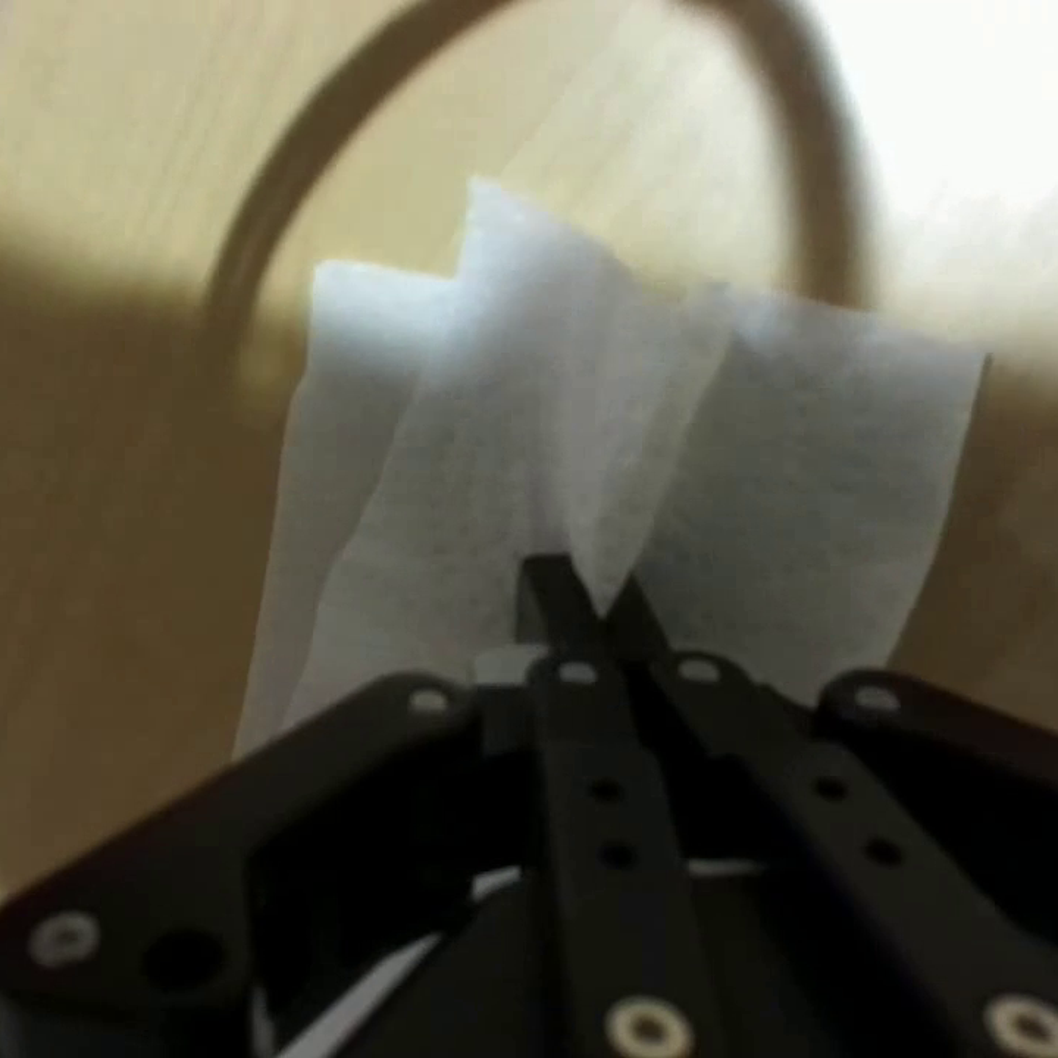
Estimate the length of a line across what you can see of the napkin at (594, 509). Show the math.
Real span ≈ 10.8 cm
Edge pixels: (283, 453), (928, 570)
Span in pixels = √((928 - 283)² + (570 - 453)²) = 656 px
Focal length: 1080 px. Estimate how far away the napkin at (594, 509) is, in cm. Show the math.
Distance from the camera = focal length × real span / span in pixels = 1080 × 10.8 / 656 = 17.8 cm
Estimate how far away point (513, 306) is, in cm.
17.5
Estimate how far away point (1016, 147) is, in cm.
14.4
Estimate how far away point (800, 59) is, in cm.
15.6
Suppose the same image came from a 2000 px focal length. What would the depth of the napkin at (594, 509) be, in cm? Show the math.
Distance from the camera = focal length × real span / span in pixels = 2000 × 10.8 / 656 = 32.9 cm
